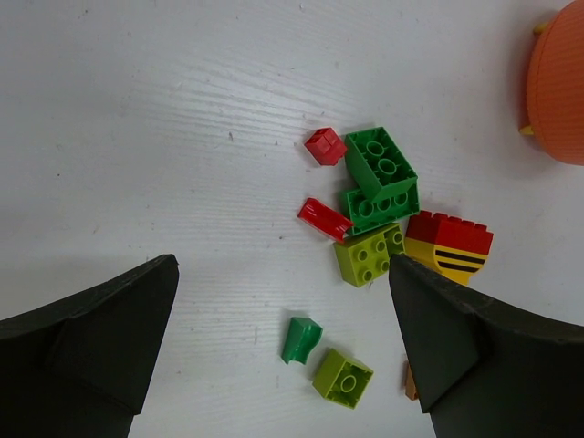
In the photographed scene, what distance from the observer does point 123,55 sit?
7.37 inches

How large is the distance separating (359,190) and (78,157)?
0.563 ft

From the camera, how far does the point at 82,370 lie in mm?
85

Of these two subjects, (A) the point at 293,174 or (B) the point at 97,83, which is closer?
(B) the point at 97,83

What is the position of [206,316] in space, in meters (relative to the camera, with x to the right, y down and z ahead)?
(-0.056, 0.059, 0.228)

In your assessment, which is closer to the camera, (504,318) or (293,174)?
(504,318)

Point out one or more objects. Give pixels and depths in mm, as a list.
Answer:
- red-over-yellow striped brick (448,251): 270 mm
- lime-yellow square brick (342,376): 260 mm
- lime-yellow four-stud brick (367,255): 248 mm
- small red cube (326,147): 230 mm

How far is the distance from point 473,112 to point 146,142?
0.263m

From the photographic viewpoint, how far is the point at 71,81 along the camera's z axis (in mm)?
179

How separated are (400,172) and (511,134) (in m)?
0.159

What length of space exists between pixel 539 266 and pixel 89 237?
421 millimetres

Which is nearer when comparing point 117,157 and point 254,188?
point 117,157

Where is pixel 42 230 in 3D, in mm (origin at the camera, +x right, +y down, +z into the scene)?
(-131, 3, 183)

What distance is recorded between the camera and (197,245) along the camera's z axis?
0.718 feet

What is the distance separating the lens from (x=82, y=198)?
0.619 feet

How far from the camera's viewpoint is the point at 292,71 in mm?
229

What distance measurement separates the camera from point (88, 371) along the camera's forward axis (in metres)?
0.087

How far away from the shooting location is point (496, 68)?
1.011ft
